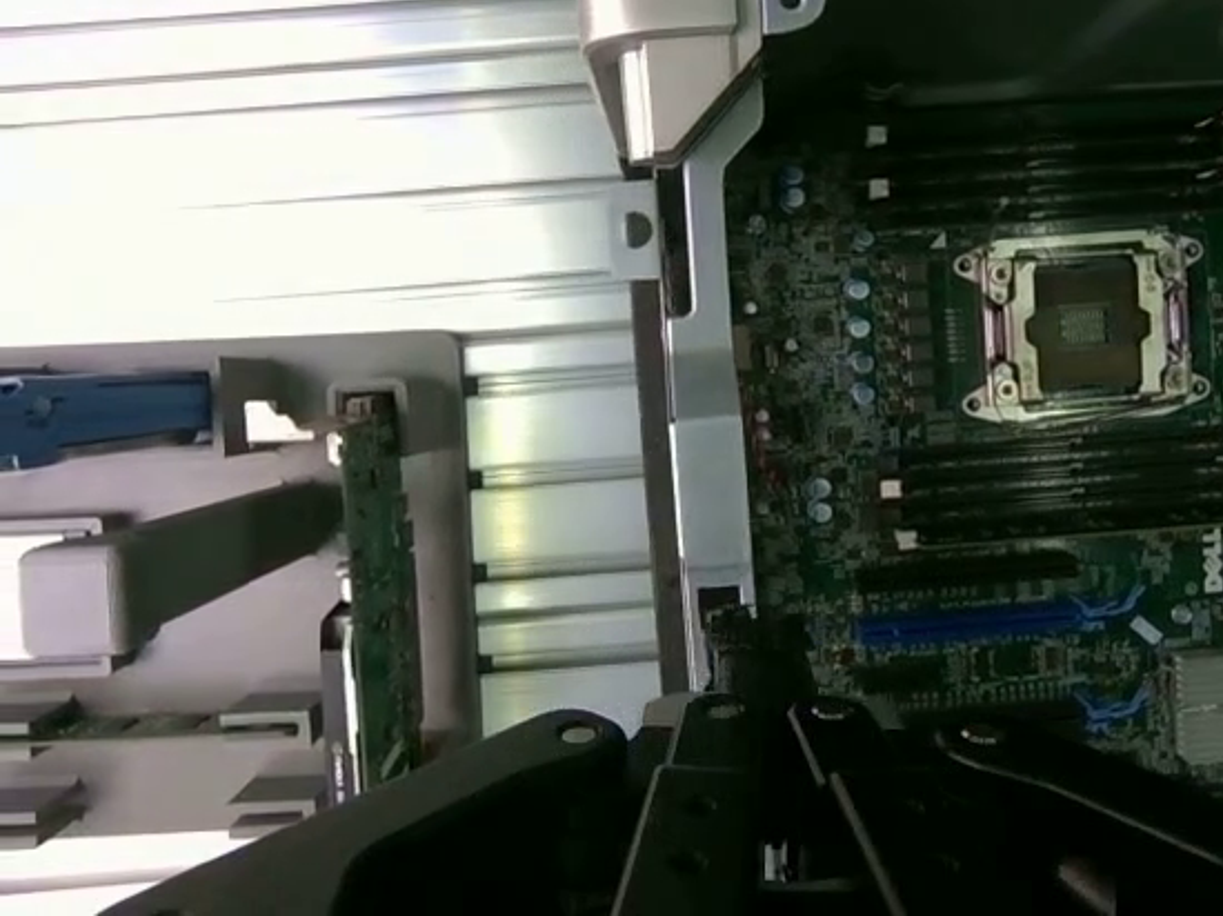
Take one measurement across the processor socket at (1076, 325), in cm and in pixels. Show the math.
True size ≈ 8.3 cm
Edge pixels: (982, 331), (1187, 320)
Size in the image = sqrt((1187 - 982)^2 + (331 - 320)^2) = 205 px
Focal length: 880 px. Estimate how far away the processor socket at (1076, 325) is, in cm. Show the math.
Depth = focal length * true size / size in the image = 880 * 8.3 / 205 = 35.6 cm
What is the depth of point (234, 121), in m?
0.364
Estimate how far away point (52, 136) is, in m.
0.365
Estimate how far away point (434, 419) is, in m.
0.359
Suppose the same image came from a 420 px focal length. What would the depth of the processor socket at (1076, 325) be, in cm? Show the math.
Depth = focal length * true size / size in the image = 420 * 8.3 / 205 = 17.0 cm
